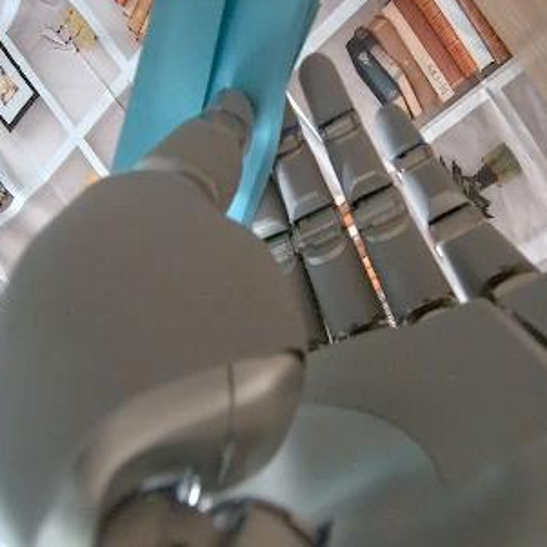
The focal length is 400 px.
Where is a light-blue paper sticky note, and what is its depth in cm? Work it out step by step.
Pixel: (229, 22)
Edge pixels: (141, 56), (284, 97)
Apparent size = sqrt((284 - 141)^2 + (97 - 56)^2) = 149 px
Physical size: about 4.7 cm
Depth = focal length * physical size / apparent size = 400 * 4.7 / 149 = 12.6 cm
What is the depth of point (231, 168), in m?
0.097
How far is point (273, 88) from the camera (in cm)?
12.9
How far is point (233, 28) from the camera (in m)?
0.133
